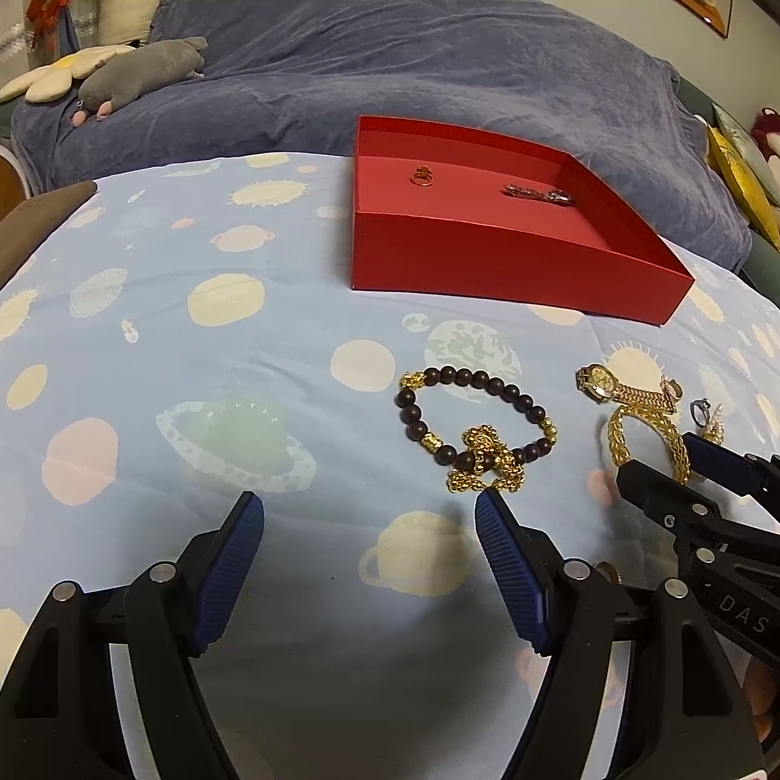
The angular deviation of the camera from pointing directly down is 36 deg.
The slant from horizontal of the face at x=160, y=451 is 0 deg.
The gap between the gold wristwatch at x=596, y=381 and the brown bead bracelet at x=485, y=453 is 35 millimeters.
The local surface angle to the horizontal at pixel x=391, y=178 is 1 deg.
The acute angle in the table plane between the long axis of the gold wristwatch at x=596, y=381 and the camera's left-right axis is 2 deg.
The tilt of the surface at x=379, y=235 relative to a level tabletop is 89 deg.
